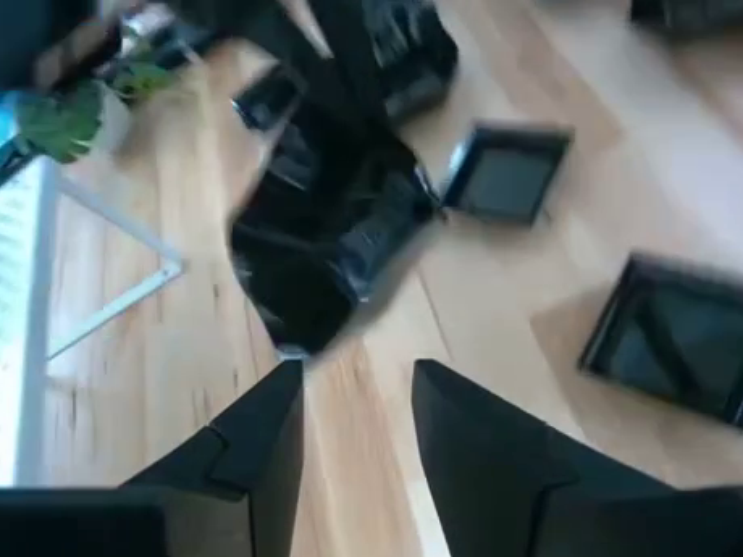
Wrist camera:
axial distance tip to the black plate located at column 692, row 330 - 109 millimeters
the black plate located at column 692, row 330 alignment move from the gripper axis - 152 millimeters to the right, then 35 millimeters down
